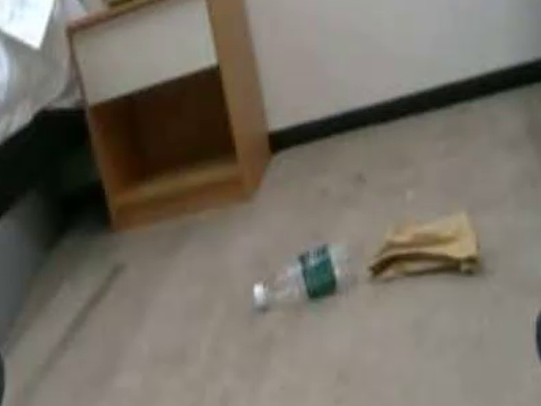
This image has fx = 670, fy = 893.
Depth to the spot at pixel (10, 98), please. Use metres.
1.46 metres.
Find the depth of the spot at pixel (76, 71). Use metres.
1.72 metres.
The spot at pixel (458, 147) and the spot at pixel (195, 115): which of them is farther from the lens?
The spot at pixel (195, 115).
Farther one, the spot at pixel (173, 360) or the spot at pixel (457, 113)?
The spot at pixel (457, 113).
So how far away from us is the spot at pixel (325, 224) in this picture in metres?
1.48 metres.
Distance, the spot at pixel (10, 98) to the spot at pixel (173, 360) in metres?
0.64 metres.
